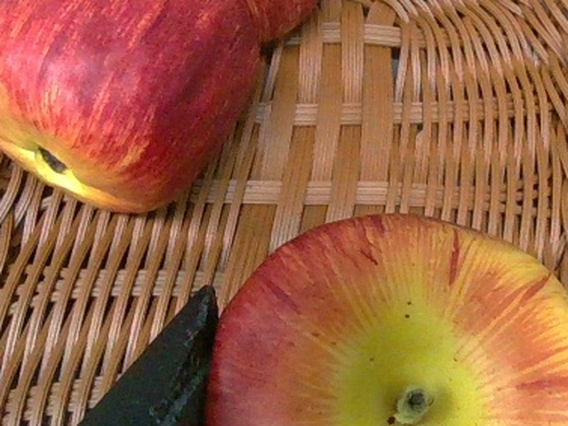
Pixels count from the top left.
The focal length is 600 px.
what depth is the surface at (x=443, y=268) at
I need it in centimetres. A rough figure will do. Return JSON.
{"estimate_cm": 8}
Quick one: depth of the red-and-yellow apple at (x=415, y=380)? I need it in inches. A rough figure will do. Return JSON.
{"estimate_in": 3}
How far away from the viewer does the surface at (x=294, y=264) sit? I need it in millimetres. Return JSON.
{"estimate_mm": 84}
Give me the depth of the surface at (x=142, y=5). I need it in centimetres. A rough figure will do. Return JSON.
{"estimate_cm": 13}
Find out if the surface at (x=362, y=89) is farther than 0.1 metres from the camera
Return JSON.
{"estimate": true}
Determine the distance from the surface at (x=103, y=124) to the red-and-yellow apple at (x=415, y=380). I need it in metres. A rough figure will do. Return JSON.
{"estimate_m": 0.09}
